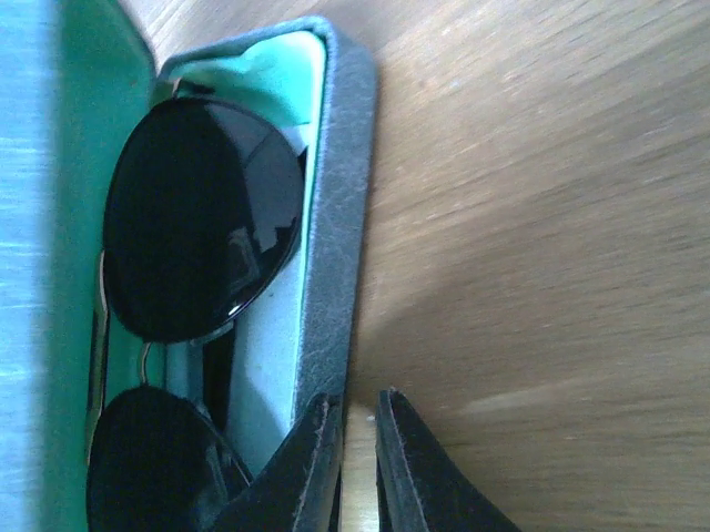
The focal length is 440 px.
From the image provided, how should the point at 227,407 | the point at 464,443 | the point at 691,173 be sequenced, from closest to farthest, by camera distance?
1. the point at 691,173
2. the point at 464,443
3. the point at 227,407

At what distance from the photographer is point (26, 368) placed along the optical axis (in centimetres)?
7.6

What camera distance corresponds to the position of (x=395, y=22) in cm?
9.4

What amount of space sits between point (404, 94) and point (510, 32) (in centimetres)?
2.4

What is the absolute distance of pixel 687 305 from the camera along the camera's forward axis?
65 millimetres

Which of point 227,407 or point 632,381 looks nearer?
point 632,381

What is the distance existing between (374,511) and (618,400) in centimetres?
6.1

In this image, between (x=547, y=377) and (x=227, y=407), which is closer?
(x=547, y=377)

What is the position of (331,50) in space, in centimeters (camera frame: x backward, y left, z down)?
(-8.7, 0.5, -4.4)

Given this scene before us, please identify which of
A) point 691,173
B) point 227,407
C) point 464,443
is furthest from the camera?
point 227,407

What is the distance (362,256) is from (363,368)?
1.03 inches

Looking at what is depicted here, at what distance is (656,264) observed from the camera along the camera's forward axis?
67 mm

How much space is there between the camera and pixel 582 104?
0.238ft

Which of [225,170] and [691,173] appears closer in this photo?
[691,173]

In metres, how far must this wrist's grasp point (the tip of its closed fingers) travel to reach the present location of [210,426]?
0.036

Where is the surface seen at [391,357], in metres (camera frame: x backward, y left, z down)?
(-0.097, -0.008, 0.020)

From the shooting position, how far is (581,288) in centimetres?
7.3

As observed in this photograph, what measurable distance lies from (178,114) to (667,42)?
0.309 feet

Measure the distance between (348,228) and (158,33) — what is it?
0.115m

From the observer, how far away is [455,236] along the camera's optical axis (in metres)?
0.087

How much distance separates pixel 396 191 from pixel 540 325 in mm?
40

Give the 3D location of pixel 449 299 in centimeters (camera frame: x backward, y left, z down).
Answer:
(-8.8, -1.9, 0.6)

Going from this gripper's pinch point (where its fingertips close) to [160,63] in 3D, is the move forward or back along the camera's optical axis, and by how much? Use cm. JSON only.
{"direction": "forward", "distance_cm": 5.5}

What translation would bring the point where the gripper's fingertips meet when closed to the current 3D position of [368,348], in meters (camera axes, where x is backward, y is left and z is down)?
(-0.005, -0.002, -0.014)

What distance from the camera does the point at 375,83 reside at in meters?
0.095

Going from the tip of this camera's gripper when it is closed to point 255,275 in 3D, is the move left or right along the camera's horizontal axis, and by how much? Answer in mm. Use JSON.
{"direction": "left", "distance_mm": 22}

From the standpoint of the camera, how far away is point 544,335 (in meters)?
0.077
